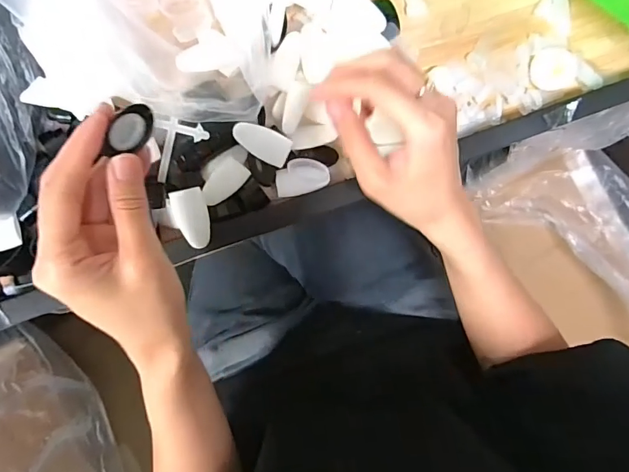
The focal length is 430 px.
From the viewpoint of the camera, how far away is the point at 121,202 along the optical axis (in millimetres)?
228

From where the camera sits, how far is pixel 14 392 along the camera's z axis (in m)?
0.500

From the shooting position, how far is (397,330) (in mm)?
500

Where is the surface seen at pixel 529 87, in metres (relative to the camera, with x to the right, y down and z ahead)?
(0.192, -0.133, 0.387)

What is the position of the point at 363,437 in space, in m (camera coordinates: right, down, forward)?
(0.053, 0.217, 0.465)

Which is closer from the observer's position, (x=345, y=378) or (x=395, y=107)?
(x=395, y=107)

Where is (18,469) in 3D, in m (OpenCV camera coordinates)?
(-0.322, 0.254, 0.471)

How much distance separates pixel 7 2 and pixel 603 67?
0.479 m

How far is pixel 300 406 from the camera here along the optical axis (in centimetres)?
46.7

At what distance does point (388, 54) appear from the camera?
26.2cm

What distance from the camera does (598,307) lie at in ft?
2.030

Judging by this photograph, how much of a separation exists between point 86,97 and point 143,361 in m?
0.186

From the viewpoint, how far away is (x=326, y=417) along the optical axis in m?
0.468

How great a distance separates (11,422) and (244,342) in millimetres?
294

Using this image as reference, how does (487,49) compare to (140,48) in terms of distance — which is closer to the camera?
(140,48)

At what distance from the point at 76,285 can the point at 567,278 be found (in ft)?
2.072

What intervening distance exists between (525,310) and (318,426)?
247mm

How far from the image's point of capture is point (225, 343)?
46.0 cm

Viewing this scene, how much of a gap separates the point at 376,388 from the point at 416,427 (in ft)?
0.195

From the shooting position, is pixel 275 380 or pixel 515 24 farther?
pixel 275 380

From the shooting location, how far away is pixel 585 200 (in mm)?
582

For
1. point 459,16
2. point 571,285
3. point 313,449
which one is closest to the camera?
point 459,16

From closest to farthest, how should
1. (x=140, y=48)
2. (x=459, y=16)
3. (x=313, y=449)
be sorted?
(x=140, y=48) → (x=459, y=16) → (x=313, y=449)
